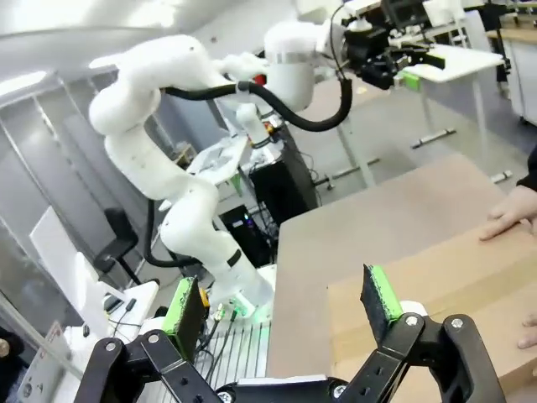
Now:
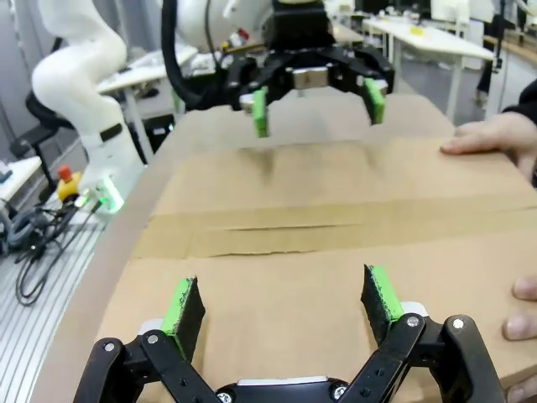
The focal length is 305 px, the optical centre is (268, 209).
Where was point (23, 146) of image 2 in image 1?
[107, 261]
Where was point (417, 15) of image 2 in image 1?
[419, 28]
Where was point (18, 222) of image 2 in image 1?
hidden
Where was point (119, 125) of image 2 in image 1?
[238, 250]
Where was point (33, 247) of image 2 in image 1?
hidden
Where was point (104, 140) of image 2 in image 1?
[231, 266]
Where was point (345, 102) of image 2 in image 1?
[403, 181]
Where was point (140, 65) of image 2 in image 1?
[201, 168]
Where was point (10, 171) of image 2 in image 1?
[133, 299]
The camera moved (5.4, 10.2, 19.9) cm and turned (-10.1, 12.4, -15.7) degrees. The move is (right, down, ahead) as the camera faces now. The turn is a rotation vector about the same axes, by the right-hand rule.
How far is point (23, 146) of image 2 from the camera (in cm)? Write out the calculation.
Same point in image 1: (107, 261)
Lens distortion: too large to triangulate
Estimated depth ~ 172.1 cm
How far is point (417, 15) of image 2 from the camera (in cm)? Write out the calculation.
Same point in image 1: (419, 28)
Lens distortion: too large to triangulate
Estimated depth ~ 407.8 cm
